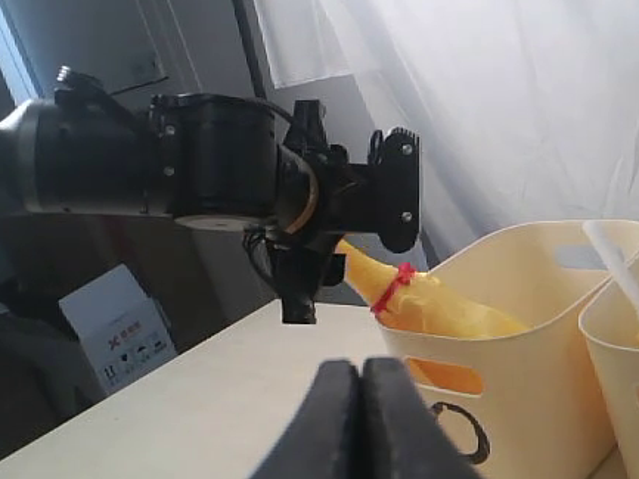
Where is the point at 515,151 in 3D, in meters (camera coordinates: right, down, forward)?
(0.263, -0.119, 0.958)

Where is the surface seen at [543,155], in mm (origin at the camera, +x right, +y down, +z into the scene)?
(289, -109, 922)

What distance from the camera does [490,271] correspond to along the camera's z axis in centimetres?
72.6

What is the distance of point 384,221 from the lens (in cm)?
43.7

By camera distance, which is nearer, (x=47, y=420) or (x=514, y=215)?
(x=514, y=215)

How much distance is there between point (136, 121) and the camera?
366 millimetres

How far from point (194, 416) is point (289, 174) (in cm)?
54.6

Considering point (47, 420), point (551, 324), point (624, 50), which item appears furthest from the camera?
point (47, 420)

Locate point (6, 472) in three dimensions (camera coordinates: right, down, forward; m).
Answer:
(-0.365, 0.272, 0.891)

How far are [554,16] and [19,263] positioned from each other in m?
1.776

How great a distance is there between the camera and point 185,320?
1944 mm

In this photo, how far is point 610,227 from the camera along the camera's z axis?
67.4 cm

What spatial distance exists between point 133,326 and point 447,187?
945mm

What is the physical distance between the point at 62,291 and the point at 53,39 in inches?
36.85

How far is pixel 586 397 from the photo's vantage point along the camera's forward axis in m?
0.532

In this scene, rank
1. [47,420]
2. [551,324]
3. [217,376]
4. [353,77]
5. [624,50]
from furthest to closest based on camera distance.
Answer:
[47,420] → [353,77] → [217,376] → [624,50] → [551,324]

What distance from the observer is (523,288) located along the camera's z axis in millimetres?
740

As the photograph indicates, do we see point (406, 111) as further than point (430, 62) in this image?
Yes

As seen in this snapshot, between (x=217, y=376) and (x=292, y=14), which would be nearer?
(x=217, y=376)

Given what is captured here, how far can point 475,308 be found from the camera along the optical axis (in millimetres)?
606

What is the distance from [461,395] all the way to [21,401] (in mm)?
1781

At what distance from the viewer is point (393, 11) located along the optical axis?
1.055 m

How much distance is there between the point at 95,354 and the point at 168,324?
0.195 meters
